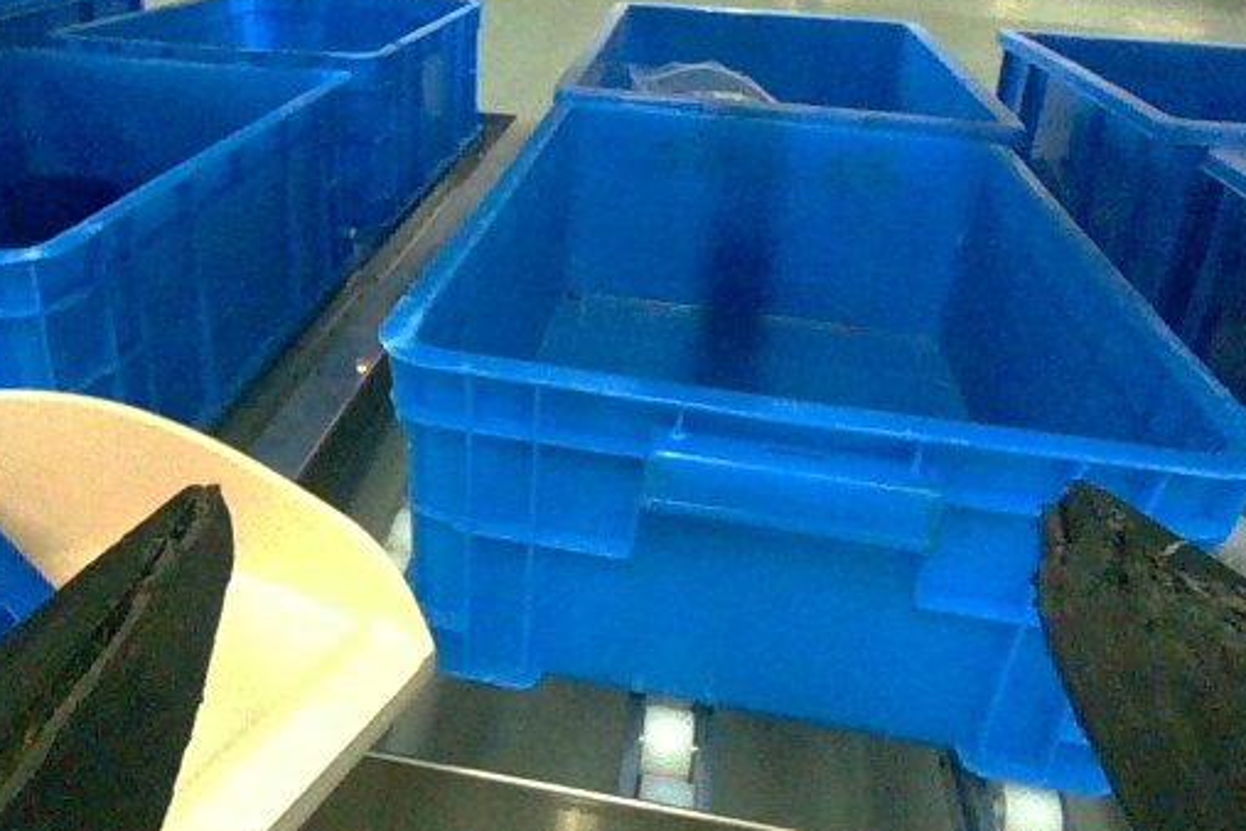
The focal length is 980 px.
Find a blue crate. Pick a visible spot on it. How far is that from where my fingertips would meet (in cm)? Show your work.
Where the fingertips would meet: pixel (621, 519), depth ≈ 10.1 cm
Blue crate: pixel (721, 352), depth ≈ 74.1 cm
Forward = object depth - fingertip depth = 74.1 - 10.1 = 64.0 cm
Right of the fingertips ≈ 13.2 cm
Down from the fingertips ≈ 1.9 cm
Straight-line distance = √(forward² + right² + down²) = √(64.0² + 13.2² + 1.9²) = 65.4 cm
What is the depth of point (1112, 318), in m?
0.455
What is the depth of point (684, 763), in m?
0.409
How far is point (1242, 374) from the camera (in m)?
0.643
